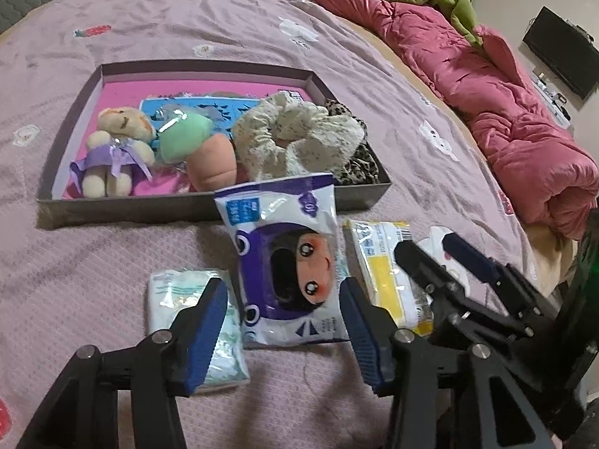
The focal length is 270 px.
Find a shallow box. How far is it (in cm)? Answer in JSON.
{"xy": [58, 210], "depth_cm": 14.3}
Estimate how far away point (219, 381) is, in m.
0.128
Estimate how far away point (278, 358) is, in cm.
16.3
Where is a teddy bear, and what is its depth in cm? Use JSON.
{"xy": [125, 127], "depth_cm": 18.6}
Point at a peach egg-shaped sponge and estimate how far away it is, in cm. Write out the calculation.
Pixel: (211, 167)
Endpoints: (186, 171), (235, 155)
Span in the image = √((235 − 186)² + (171 − 155)²) = 52 px
Actual span ≈ 3.8 cm
Depth = focal length × actual span ÷ span in the image = 270 × 3.8 ÷ 52 = 19.7 cm
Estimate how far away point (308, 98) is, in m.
0.360
